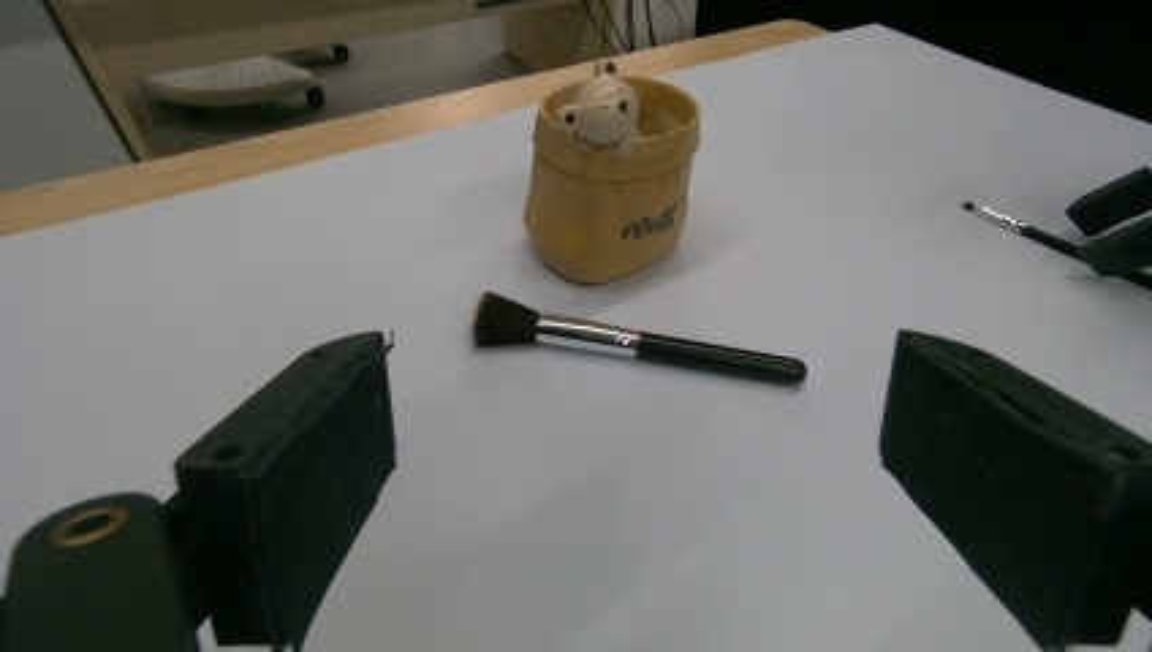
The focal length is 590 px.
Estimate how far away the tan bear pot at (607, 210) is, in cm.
28.5
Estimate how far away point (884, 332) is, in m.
0.284
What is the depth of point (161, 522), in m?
0.060
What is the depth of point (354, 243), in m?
0.322
